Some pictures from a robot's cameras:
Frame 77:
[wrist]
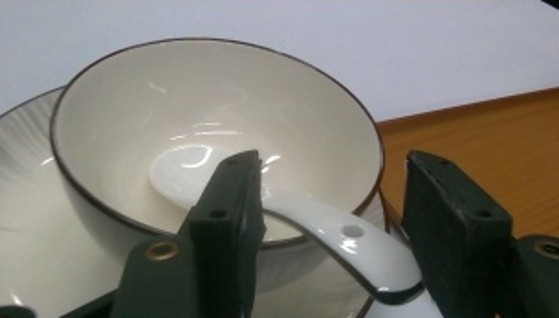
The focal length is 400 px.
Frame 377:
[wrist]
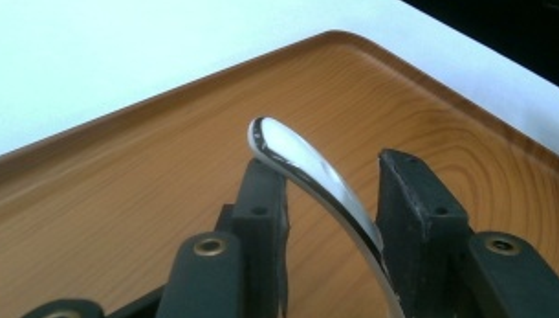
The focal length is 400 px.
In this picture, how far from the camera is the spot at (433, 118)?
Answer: Approximately 29.4 centimetres.
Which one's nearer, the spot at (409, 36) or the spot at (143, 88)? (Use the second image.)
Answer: The spot at (143, 88) is nearer.
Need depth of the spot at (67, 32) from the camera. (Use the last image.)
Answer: I'd say 23.8 centimetres.
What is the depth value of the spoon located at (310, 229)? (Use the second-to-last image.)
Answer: Roughly 9.2 centimetres.
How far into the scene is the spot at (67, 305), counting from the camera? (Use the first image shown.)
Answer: Roughly 15.1 centimetres from the viewpoint.
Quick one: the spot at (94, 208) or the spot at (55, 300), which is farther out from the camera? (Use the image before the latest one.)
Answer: The spot at (55, 300) lies farther out.
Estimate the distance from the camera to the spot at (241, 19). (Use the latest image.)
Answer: Around 32.1 centimetres.
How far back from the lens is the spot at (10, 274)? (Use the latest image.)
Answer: Its depth is about 13.0 centimetres.
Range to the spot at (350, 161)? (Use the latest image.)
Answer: 22.6 centimetres.
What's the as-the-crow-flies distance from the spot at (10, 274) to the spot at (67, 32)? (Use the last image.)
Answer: Around 16.0 centimetres, point to point.
